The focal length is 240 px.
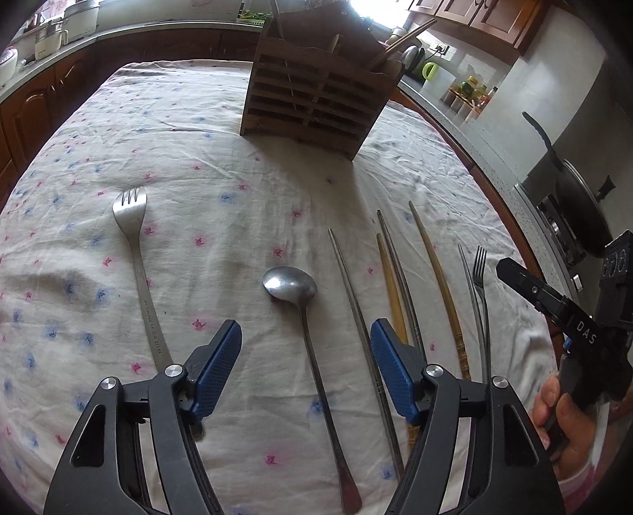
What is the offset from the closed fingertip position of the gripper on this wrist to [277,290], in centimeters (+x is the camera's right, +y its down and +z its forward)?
(-1.7, -1.6, 2.4)

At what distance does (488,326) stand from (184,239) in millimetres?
301

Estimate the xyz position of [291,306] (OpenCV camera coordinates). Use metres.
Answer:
(-0.008, 0.029, 0.155)

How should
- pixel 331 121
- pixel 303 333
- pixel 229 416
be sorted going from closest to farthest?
pixel 229 416
pixel 303 333
pixel 331 121

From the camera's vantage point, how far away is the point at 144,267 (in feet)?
0.436

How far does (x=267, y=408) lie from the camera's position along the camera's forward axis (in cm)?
11.6

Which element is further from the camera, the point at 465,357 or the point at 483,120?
the point at 483,120

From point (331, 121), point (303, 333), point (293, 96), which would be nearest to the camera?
point (303, 333)

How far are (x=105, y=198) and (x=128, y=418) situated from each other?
0.171m

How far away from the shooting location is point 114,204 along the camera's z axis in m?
0.137

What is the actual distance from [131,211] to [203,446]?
0.503ft

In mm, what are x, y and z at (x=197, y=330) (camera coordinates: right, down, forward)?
(-61, 40, 127)

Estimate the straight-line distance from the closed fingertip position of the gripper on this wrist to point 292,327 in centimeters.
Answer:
1.9

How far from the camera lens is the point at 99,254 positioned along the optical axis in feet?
0.405

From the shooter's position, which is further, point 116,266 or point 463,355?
point 463,355

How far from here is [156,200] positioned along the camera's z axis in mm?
161

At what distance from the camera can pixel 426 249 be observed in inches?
9.19

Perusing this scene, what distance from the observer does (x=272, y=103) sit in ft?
0.700

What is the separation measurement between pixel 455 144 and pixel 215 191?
0.644 metres

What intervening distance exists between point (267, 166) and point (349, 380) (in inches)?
7.63

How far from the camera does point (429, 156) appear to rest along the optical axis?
397mm

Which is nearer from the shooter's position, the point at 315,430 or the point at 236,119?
the point at 315,430

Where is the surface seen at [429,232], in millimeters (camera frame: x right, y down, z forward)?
(143, -31, 252)

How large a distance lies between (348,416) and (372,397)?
2.1cm

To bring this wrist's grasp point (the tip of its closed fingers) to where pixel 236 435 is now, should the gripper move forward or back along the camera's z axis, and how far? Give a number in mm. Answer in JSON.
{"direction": "back", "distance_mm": 28}

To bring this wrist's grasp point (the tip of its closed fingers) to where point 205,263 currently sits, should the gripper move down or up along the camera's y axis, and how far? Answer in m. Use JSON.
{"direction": "up", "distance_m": 0.033}

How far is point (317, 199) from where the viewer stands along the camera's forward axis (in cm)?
21.6
